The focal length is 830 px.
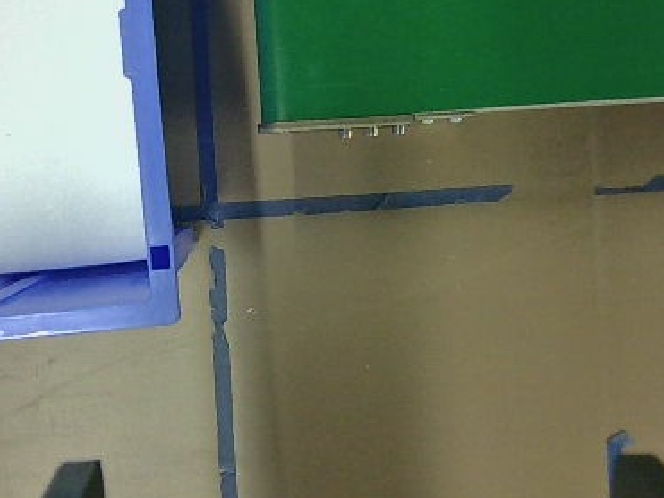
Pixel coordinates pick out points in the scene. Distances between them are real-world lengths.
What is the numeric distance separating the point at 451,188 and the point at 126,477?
0.260 m

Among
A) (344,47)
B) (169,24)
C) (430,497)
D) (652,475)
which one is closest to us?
(652,475)

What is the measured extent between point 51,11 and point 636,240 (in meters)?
0.370

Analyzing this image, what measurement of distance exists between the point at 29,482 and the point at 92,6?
0.281 m

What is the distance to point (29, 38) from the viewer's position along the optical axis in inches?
17.27

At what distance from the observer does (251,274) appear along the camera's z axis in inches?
19.59

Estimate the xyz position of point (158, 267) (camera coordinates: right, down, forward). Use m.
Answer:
(-0.076, 0.008, 0.361)

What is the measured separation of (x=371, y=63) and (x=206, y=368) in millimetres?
207

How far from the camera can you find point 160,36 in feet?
1.575

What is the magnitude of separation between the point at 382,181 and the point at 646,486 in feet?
1.230

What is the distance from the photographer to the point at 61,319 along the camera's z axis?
13.99 inches

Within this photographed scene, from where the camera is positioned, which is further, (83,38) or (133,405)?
(133,405)

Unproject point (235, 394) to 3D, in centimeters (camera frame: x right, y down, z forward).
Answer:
(-5.8, 8.7, 50.3)

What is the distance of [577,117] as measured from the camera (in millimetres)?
508

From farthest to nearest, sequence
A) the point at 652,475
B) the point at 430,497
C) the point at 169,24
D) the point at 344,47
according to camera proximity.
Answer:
the point at 430,497 → the point at 169,24 → the point at 344,47 → the point at 652,475

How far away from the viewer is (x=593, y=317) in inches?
20.45

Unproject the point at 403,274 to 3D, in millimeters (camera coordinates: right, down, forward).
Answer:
(43, 15, 506)

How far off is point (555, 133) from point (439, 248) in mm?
100

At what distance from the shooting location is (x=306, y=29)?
1.375ft

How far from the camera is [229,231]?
1.622ft

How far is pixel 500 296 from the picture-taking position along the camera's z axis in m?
0.513

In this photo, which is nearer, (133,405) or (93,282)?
(93,282)

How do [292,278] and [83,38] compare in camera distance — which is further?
[292,278]
